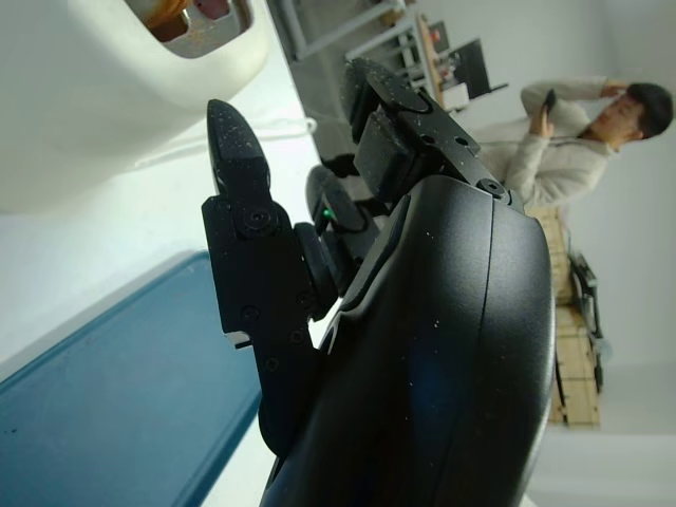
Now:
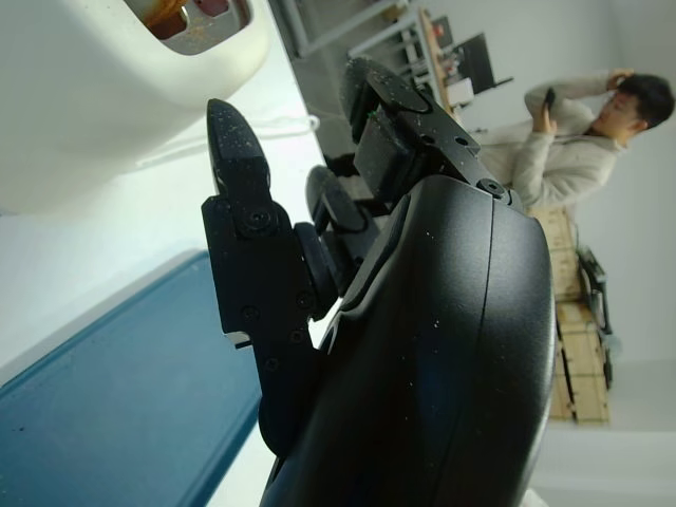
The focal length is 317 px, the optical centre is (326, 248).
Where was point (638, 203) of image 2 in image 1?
[630, 209]
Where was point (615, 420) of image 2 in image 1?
[606, 424]
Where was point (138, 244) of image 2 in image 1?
[134, 244]
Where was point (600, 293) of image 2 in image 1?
[591, 297]
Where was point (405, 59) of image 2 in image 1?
[401, 63]
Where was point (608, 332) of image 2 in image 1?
[599, 336]
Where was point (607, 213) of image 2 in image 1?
[599, 219]
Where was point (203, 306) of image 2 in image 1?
[198, 308]
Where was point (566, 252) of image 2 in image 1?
[558, 257]
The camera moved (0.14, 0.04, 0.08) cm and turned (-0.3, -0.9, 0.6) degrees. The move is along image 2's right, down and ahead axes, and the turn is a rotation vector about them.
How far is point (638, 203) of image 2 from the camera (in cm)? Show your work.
Same point in image 1: (630, 209)
Lens distortion: too large to triangulate
Depth by eye ≈ 211.6 cm
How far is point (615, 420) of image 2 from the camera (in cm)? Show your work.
Same point in image 1: (606, 424)
Lens distortion: too large to triangulate
Depth by eye ≈ 214.4 cm
